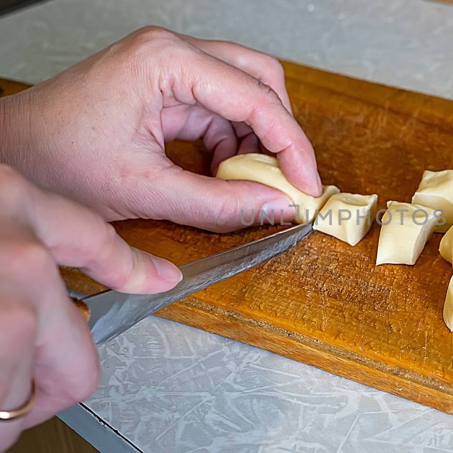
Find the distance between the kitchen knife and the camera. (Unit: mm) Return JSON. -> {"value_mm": 463}
